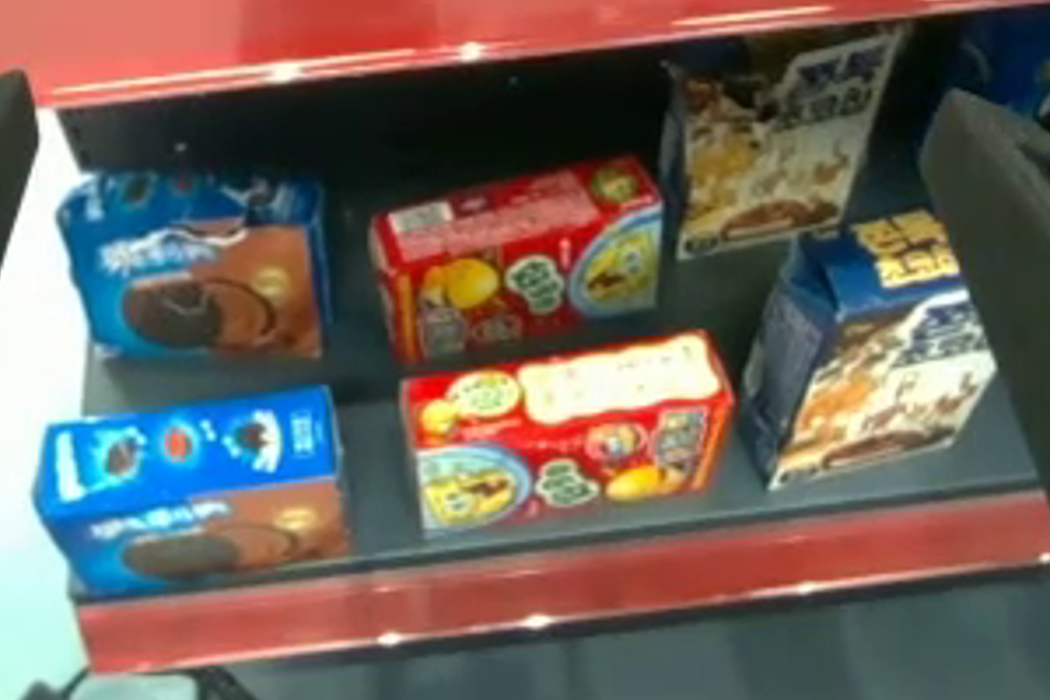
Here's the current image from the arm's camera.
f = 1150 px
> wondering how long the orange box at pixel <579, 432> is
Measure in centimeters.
about 14.7 centimeters
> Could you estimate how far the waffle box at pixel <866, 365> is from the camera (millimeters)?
about 502 millimeters
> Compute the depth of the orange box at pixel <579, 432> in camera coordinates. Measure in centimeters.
about 52.5 centimeters
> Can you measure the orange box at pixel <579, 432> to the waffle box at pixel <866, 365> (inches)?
about 5.1 inches
